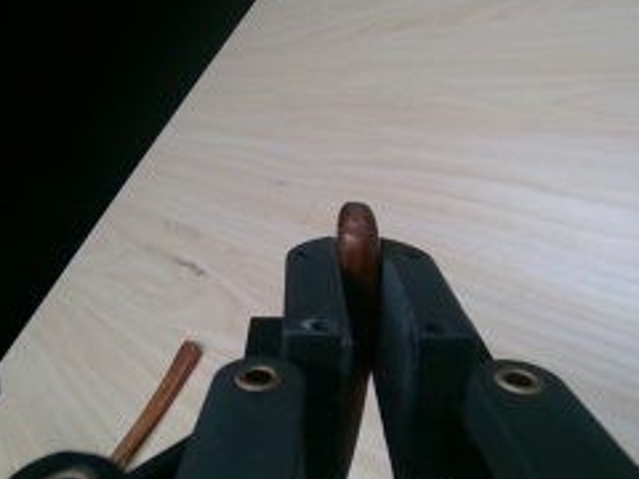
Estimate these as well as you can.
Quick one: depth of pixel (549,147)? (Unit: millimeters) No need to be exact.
286 mm
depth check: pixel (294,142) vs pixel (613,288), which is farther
Pixel (294,142)
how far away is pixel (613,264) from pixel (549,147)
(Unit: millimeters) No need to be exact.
74 mm
